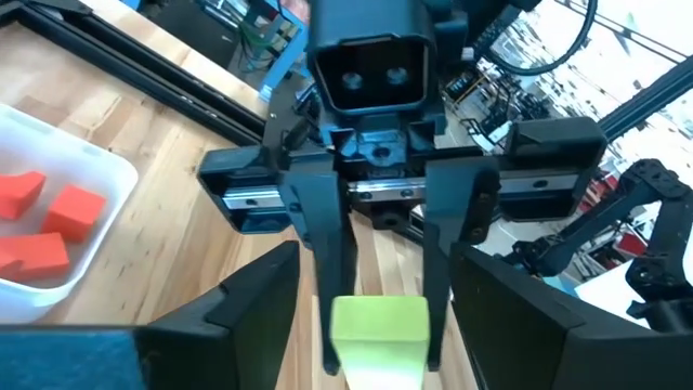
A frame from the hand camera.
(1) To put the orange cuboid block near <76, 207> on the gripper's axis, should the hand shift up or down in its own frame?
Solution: down
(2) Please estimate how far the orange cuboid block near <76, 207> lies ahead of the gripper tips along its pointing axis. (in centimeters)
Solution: 16.0 cm
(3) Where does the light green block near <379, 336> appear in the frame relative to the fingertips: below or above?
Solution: below
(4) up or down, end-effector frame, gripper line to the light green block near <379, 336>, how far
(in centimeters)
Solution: down 3.1 cm
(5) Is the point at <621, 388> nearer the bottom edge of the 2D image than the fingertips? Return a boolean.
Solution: true
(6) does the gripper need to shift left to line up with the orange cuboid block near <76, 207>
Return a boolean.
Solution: true
